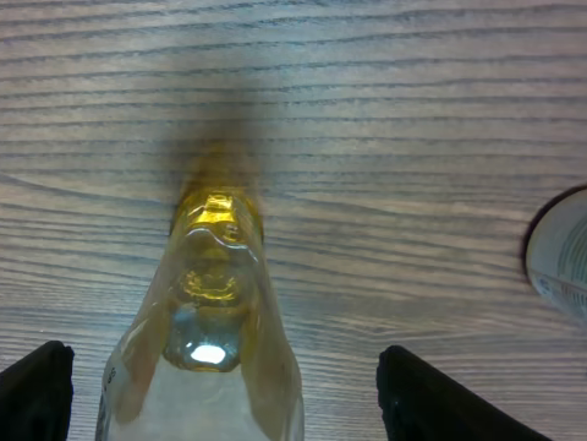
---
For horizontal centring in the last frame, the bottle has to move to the left.
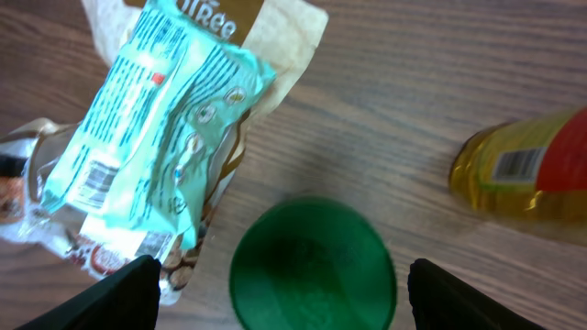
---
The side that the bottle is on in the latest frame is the right.
